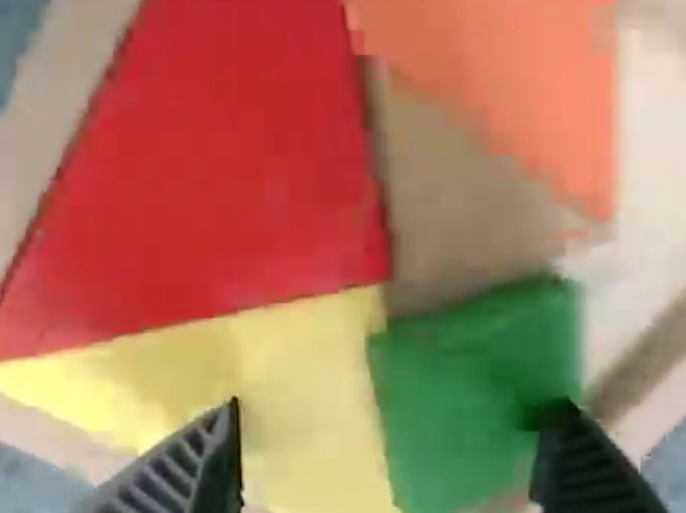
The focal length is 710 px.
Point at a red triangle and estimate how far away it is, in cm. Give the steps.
Pixel: (214, 190)
Endpoints: (131, 28), (185, 320)
Size in pixels = √((185 − 131)² + (320 − 28)²) = 297 px
Physical size ≈ 4.5 cm
Distance from the camera = focal length × physical size / size in pixels = 710 × 4.5 / 297 = 10.8 cm
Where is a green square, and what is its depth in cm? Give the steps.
Pixel: (465, 371)
Endpoints: (383, 426), (579, 377)
Size in pixels = √((579 − 383)² + (426 − 377)²) = 202 px
Physical size ≈ 3.5 cm
Distance from the camera = focal length × physical size / size in pixels = 710 × 3.5 / 202 = 12.3 cm
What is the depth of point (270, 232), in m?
0.111
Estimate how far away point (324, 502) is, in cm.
14.0
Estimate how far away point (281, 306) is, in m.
0.118
